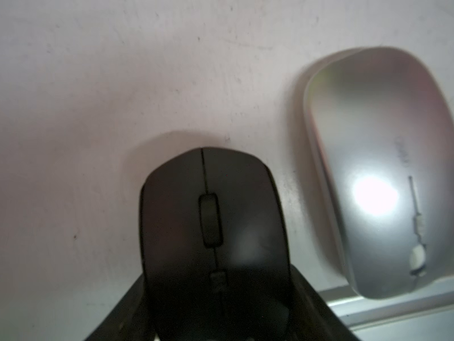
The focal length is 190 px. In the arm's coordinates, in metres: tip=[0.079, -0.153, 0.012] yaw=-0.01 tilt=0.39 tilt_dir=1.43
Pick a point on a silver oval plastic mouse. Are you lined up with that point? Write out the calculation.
Silver oval plastic mouse: at (385, 145)
Going straight down, the gripper lands at: (217, 268)
Offset right in the picture ≈ 0.065 m
Offset up in the picture ≈ 0.061 m
Picture right, in the arm's axes = (cos(yaw), sin(yaw)) = (cos(-0.01), sin(-0.01)) = (1.000, -0.010)
Picture up, in the arm's axes = (-sin(yaw), cos(yaw)) = (0.010, 1.000)
Move = offset right · picture right + offset up · picture up = 0.065 · (1.000, -0.010) + 0.061 · (0.010, 1.000) = (0.066, 0.060) m
Goal = tip + move = (0.079, -0.153) + (0.066, 0.060) = (0.145, -0.093) m
Distance to move = √(0.066² + 0.060²) = 0.089 m
Lined up (within 0.02 m)? 0.089 ≥ 0.02, so no
